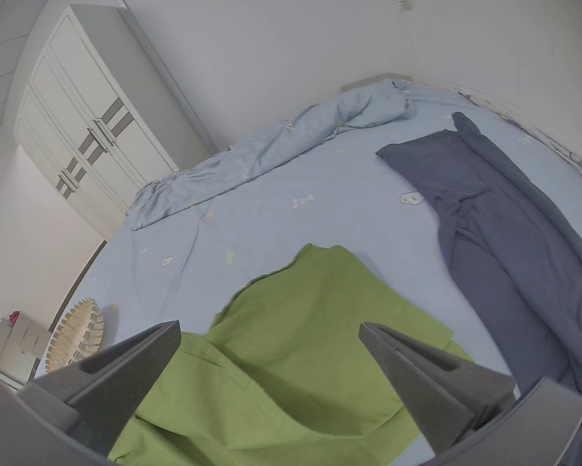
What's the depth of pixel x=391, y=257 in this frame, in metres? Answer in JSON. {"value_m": 0.268}
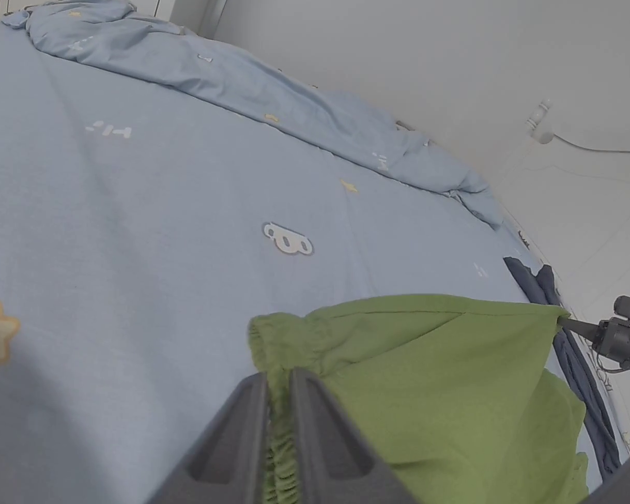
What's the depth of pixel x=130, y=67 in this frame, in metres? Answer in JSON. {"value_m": 0.308}
